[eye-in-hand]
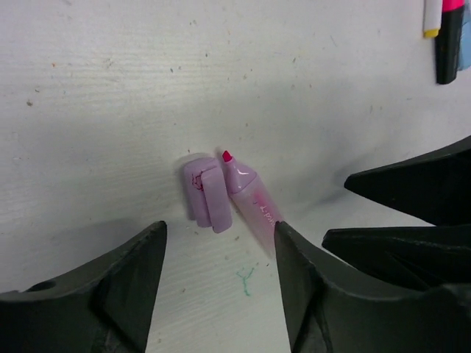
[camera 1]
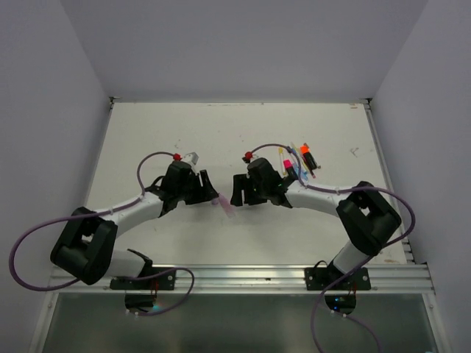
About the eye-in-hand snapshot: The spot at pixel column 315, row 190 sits 24.0 centimetres from the camera.
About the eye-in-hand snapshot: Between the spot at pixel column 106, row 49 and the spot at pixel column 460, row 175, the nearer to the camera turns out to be the spot at pixel column 106, row 49.
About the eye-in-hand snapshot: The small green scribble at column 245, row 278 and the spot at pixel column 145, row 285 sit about 12.3 centimetres from each other.
